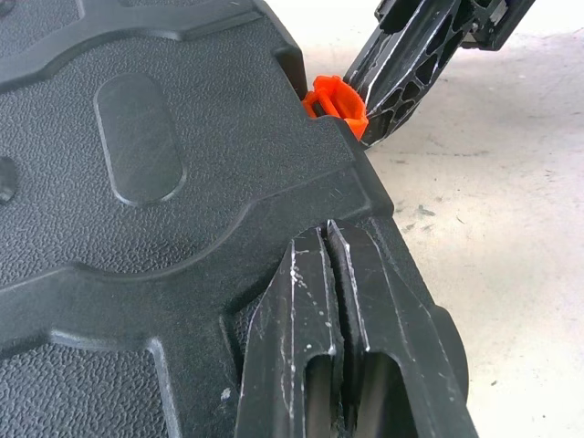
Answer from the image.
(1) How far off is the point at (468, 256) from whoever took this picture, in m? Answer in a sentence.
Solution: The point at (468, 256) sits about 0.151 metres away.
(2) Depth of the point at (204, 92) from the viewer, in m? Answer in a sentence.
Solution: I'd say 0.125 metres.
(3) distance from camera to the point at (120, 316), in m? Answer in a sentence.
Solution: I'd say 0.089 metres.
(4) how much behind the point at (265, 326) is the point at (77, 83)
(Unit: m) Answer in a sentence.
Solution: Depth difference is 0.077 metres.
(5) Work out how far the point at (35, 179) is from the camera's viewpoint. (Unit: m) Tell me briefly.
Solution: Estimated at 0.111 metres.
